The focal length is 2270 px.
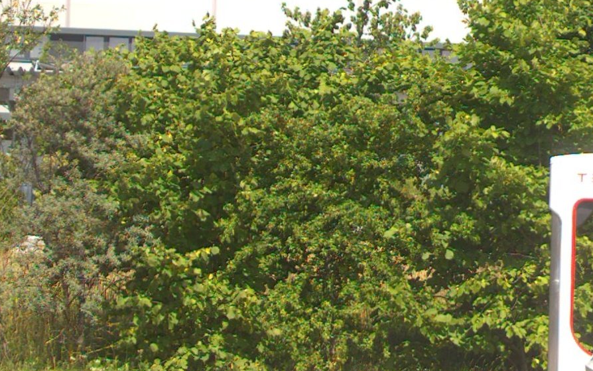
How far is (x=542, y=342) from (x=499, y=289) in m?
0.81

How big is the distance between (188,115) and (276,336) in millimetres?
1924

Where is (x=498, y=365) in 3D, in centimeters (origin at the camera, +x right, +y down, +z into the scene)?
(165, 145, 1847)

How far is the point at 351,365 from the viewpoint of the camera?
17.6 m

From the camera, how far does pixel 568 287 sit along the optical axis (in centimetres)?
1517

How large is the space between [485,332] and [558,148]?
155 centimetres

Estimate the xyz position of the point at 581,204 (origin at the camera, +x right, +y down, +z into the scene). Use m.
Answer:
(1.91, 0.13, 15.19)

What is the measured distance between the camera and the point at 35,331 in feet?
62.3

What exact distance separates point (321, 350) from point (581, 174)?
10.9 feet

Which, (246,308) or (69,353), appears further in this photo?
(69,353)

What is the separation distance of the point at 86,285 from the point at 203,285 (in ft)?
3.72

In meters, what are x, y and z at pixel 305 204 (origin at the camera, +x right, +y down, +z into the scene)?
(0.07, 0.15, 17.57)

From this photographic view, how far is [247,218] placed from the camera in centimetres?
1744

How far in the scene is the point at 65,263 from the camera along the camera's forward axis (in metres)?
17.4

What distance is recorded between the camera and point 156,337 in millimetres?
17921

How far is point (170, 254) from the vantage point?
56.5 ft

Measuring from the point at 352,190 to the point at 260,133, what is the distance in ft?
3.40

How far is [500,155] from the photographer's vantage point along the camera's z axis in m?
17.1

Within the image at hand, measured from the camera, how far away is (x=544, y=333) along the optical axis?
17499 mm
